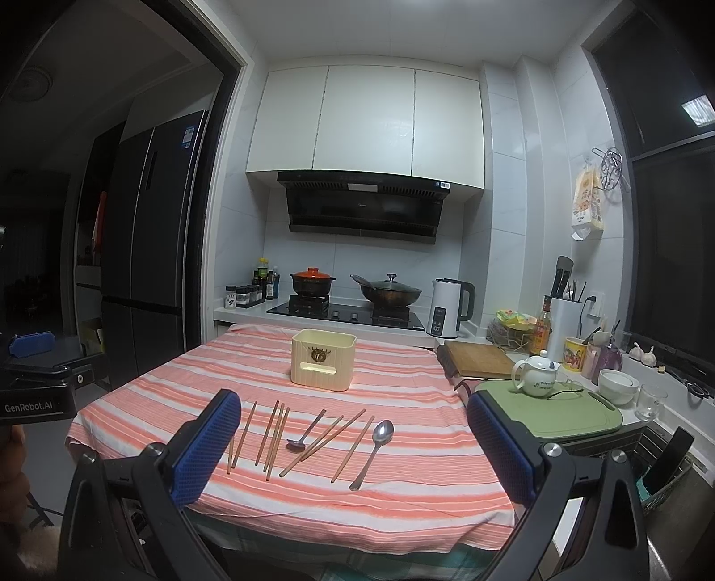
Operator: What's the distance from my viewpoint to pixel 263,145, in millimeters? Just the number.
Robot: 1269
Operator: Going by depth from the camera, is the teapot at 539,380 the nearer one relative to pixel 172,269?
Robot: yes
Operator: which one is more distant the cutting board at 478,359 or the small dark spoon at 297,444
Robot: cutting board
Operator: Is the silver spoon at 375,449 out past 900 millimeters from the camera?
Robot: no
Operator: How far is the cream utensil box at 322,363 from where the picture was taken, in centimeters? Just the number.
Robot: 70.5
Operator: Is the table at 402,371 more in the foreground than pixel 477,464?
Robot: no
